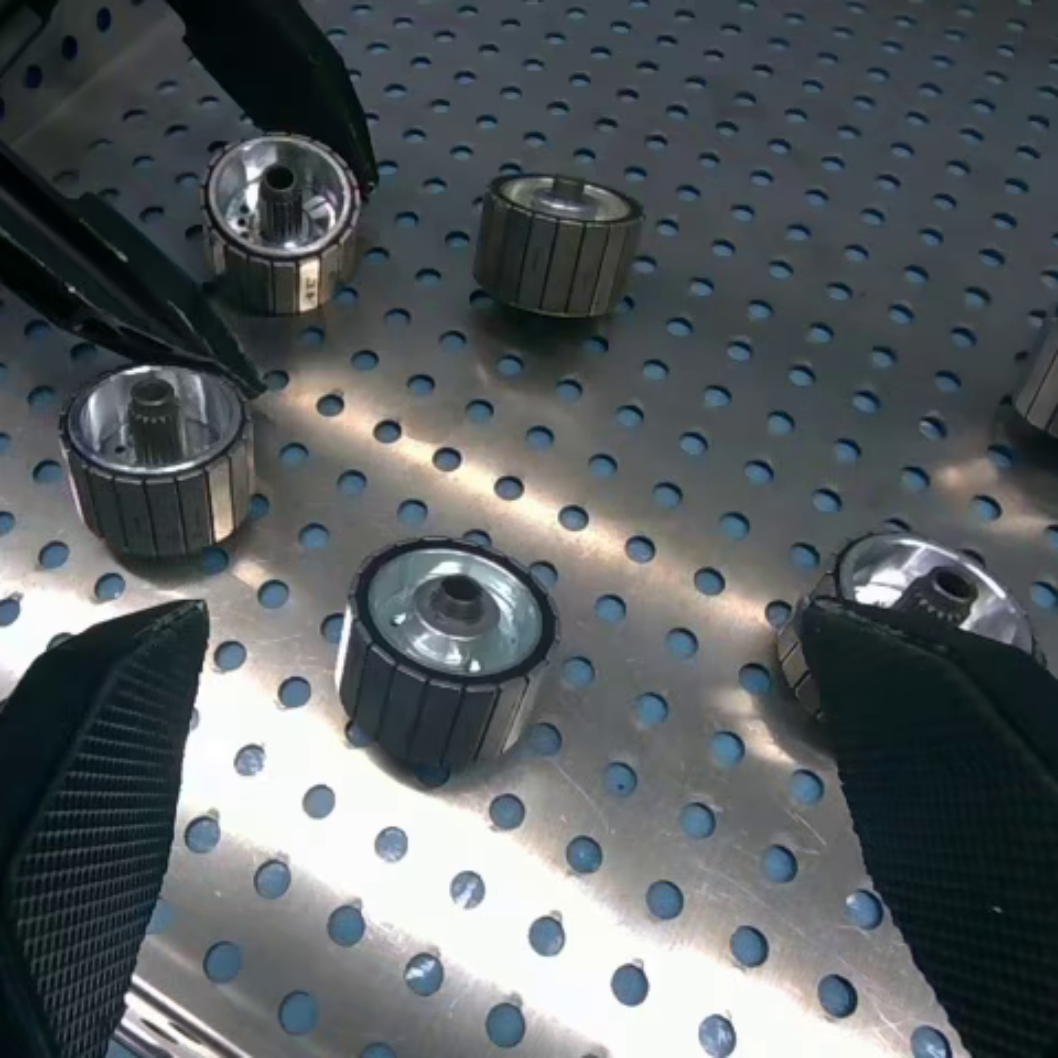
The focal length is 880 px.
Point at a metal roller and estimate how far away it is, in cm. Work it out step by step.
Position in the image: (558, 236)
Edges: (478, 235), (633, 256)
Apparent size = √((633 − 478)² + (256 − 235)²) = 156 px
True size ≈ 4.2 cm
Depth = focal length × true size ÷ apparent size = 880 × 4.2 ÷ 156 = 23.7 cm
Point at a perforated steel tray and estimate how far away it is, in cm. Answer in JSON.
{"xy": [867, 177], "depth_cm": 28.6}
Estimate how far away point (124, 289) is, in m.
0.198
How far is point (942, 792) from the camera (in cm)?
7.5
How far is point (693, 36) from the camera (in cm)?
32.7
